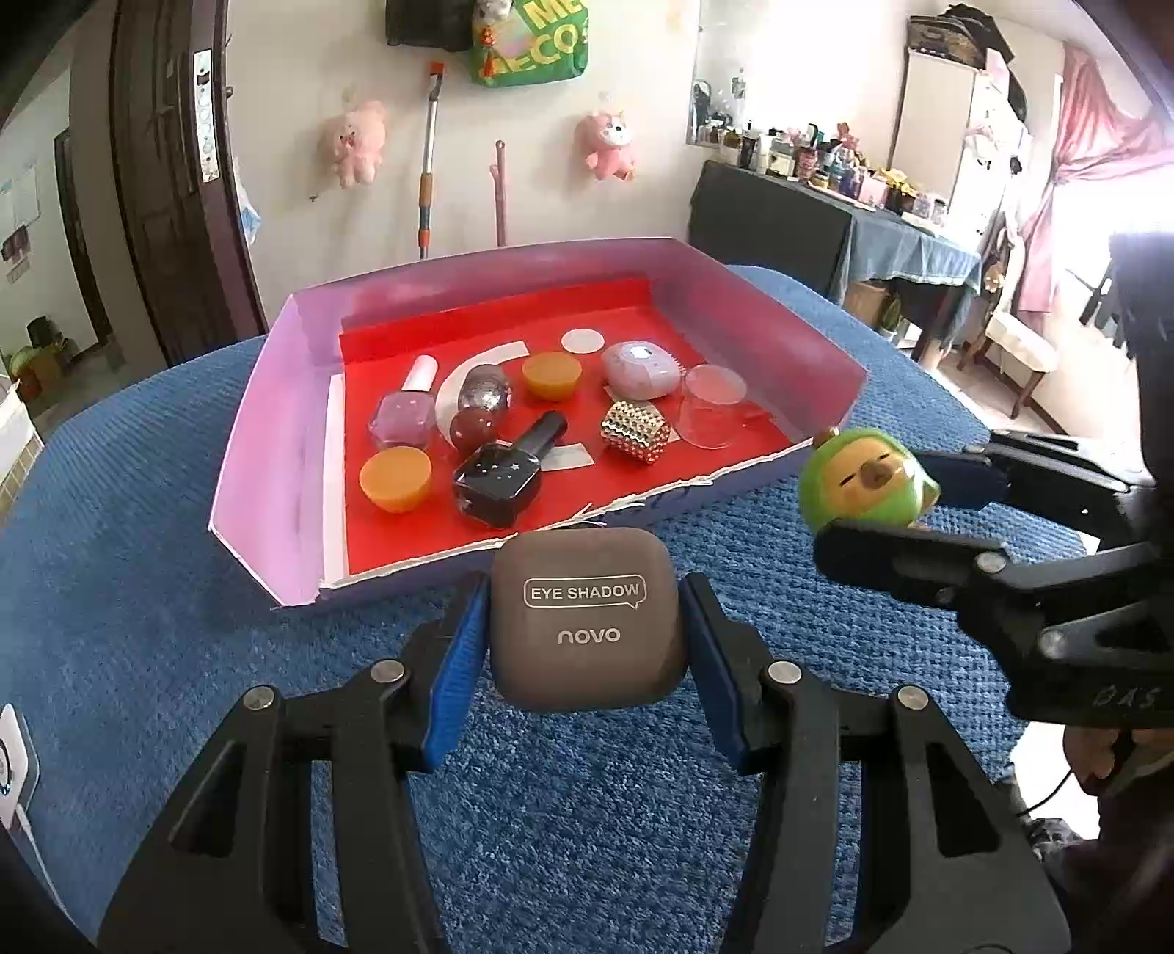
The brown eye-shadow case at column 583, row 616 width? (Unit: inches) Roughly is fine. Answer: 2 in
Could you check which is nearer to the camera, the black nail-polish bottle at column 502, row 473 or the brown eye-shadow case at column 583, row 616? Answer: the brown eye-shadow case
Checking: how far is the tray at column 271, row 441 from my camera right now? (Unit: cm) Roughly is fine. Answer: 19 cm
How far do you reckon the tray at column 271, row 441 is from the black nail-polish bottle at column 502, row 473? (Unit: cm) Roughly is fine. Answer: 12 cm
